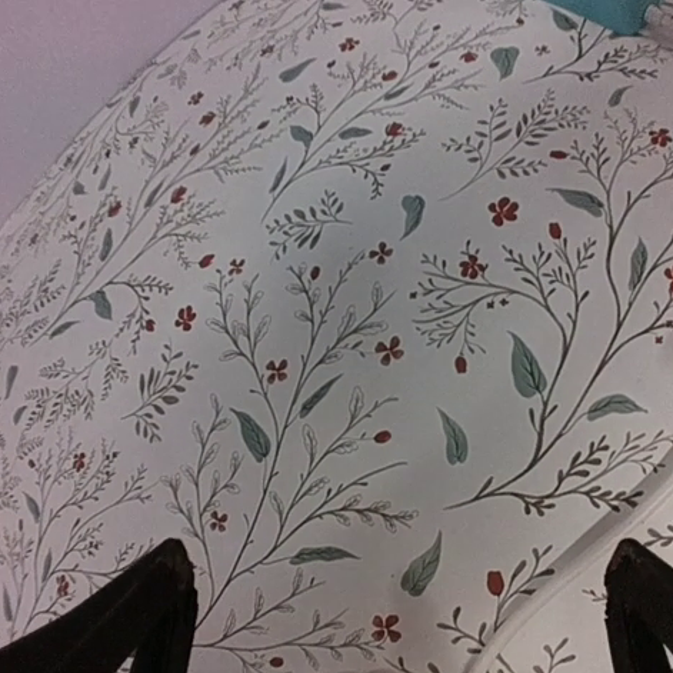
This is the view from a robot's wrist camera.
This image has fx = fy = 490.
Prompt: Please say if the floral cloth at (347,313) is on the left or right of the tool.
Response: Left

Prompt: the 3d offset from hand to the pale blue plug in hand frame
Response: Right by 14.2 cm, up by 16.9 cm, forward by 25.2 cm

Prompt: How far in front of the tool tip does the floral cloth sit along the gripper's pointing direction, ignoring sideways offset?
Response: 16.9 cm

